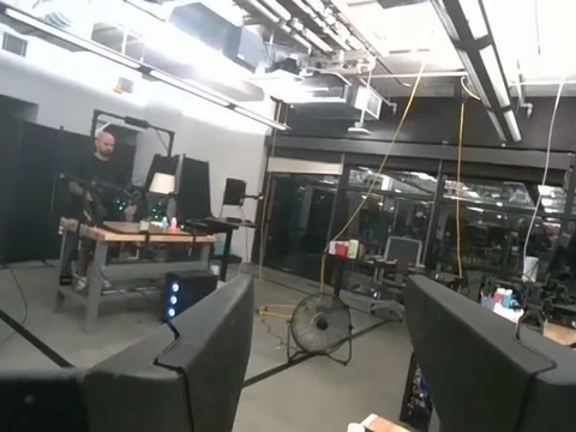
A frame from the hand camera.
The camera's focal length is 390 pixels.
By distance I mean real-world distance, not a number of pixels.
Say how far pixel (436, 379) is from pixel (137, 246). approx. 4.00 meters
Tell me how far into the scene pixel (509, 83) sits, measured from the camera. approx. 2.88 meters
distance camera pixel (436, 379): approx. 0.09 meters
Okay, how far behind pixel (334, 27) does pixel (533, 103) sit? approx. 0.80 meters
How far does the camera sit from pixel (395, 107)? approx. 5.44 meters
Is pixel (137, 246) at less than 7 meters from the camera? yep
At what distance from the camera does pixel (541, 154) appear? approx. 4.49 meters
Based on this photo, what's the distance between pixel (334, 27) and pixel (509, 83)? approx. 1.74 meters
